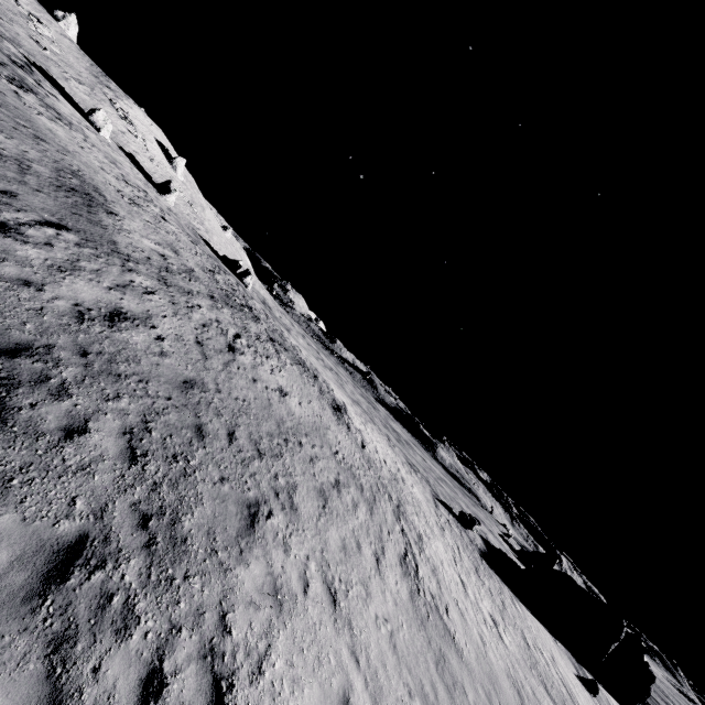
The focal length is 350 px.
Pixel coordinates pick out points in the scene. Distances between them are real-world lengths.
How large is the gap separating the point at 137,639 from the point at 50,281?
8163 mm

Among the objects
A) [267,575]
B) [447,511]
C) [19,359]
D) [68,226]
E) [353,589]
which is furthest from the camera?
[447,511]

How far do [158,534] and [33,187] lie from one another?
11.9 metres

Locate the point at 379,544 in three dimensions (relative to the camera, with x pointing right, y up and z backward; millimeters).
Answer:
(1030, -7336, -13453)

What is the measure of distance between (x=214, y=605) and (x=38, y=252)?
9.37m

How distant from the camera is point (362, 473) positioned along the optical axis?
17734 millimetres

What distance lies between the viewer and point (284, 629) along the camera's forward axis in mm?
6789

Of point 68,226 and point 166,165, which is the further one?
point 166,165

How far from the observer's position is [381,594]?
36.5ft

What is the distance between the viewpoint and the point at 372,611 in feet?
32.8

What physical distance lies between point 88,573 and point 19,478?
1.67 metres

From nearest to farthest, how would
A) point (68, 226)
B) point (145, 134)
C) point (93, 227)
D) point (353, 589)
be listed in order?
point (353, 589)
point (68, 226)
point (93, 227)
point (145, 134)

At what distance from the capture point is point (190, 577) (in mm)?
5934

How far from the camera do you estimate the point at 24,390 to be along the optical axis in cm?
606

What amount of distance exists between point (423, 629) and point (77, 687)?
11.3 meters

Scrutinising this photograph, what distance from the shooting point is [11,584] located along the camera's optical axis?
413 centimetres

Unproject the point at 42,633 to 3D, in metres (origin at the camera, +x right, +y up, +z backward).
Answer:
(-3.55, -3.22, -4.04)

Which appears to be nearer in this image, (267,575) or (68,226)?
(267,575)

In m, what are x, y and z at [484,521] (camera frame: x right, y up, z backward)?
(24.65, -31.66, -66.00)

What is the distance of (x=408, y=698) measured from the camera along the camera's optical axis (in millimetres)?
8742

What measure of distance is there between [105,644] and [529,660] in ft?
85.5

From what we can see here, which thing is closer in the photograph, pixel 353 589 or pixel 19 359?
pixel 19 359

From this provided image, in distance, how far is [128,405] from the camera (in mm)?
7660
